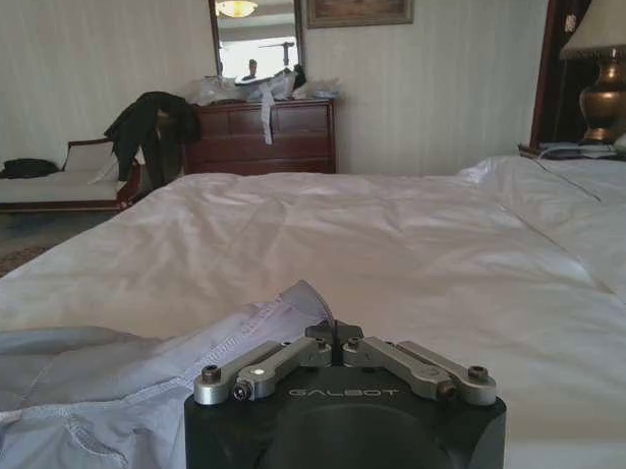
Tell me the distance from the camera to the surface at x=39, y=151.
That's 3.62 meters.
Tell me the distance from the camera to the surface at x=22, y=173.
That's 3.40 meters.
Tell me the distance from the camera to the surface at x=348, y=58.
That's 3.19 meters.
Tell me the distance from the camera to the surface at x=472, y=148.
That's 3.33 meters.
Tell me the distance from the camera to the surface at x=408, y=182.
That's 1.39 meters.
